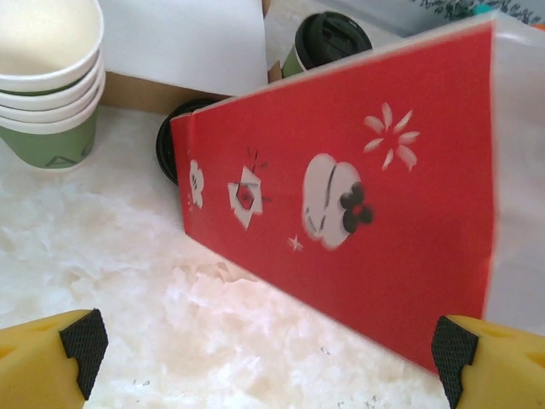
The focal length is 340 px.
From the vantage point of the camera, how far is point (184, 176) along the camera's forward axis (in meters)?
0.29

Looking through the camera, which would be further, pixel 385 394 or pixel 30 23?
pixel 385 394

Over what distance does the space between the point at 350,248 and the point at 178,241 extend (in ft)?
0.71

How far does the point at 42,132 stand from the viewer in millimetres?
215

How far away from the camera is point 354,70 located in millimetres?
130

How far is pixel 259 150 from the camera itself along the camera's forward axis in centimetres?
19.1

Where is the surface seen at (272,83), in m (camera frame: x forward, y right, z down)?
(0.382, 0.006, -0.142)

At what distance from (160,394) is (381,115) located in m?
0.28

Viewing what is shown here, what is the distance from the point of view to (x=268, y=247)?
0.675 ft

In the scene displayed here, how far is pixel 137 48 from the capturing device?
0.33 m

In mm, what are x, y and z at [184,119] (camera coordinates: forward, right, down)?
(266, -66, -70)

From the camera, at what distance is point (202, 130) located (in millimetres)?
244

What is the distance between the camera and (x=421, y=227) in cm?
12.1

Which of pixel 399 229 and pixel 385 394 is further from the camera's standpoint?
pixel 385 394

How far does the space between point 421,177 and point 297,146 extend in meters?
0.06

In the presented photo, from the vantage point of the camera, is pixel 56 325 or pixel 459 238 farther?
pixel 459 238

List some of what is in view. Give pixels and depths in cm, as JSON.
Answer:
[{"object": "takeout coffee", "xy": [331, 38], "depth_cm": 32.4}, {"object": "paper bag", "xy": [358, 196], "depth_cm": 14.1}]

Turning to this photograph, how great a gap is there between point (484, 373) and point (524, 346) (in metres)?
0.01
